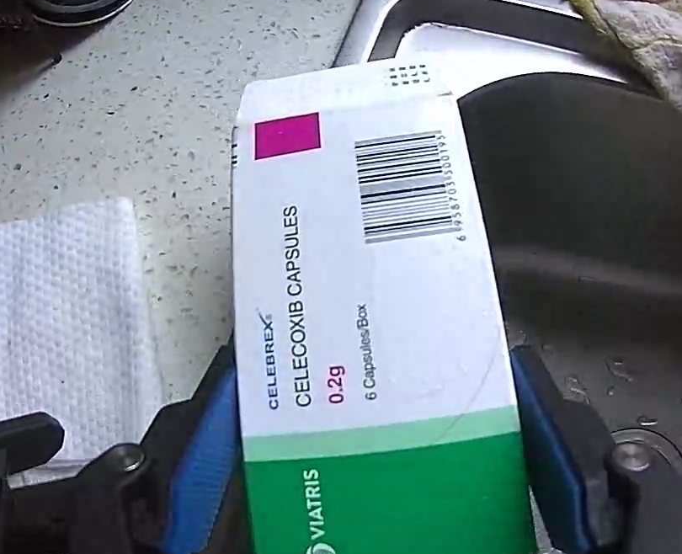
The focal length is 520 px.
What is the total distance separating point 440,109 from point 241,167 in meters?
0.051

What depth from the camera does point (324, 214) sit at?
0.112 meters

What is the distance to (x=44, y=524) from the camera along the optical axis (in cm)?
6.7

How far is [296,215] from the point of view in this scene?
113 mm

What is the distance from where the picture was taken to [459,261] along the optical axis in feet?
0.339

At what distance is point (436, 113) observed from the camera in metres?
0.120

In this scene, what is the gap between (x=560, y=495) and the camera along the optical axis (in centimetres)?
7.4

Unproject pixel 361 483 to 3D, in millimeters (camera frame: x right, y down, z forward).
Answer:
(3, 39, 93)

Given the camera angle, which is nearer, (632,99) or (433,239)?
(433,239)

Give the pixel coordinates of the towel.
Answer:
(64, 314)

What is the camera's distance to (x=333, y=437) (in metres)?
0.096

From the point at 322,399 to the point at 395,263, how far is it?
0.031 m

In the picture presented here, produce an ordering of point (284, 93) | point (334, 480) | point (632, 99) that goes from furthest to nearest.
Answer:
1. point (632, 99)
2. point (284, 93)
3. point (334, 480)

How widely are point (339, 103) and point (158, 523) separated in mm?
103

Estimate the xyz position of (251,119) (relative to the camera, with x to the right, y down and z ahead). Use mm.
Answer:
(-24, -40, 128)

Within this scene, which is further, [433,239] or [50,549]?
[433,239]

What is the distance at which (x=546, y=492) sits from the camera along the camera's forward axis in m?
0.080

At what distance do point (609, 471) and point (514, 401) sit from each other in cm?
2.6
